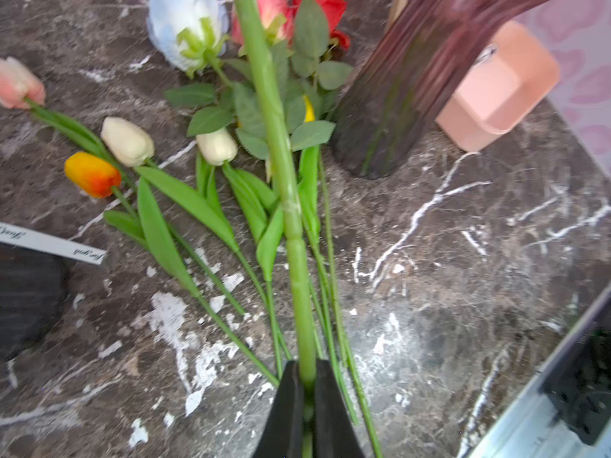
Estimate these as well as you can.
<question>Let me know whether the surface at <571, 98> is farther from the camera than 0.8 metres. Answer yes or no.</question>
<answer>No</answer>
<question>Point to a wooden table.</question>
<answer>No wooden table in this image</answer>
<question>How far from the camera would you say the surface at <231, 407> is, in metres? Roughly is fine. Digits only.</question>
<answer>0.23</answer>
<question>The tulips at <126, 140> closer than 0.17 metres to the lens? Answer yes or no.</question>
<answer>No</answer>
